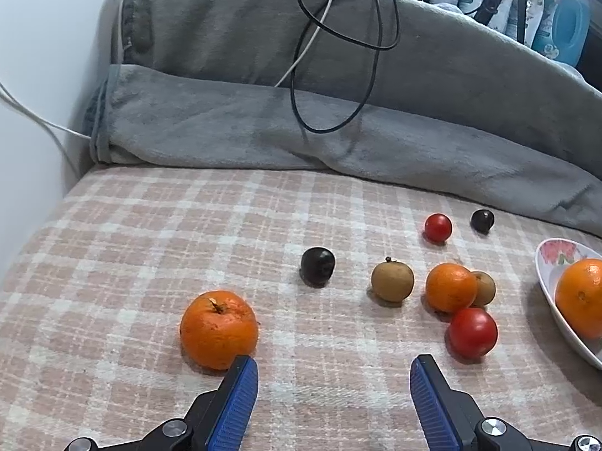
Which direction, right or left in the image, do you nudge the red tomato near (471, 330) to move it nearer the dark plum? left
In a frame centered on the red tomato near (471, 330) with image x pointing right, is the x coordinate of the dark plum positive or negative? negative
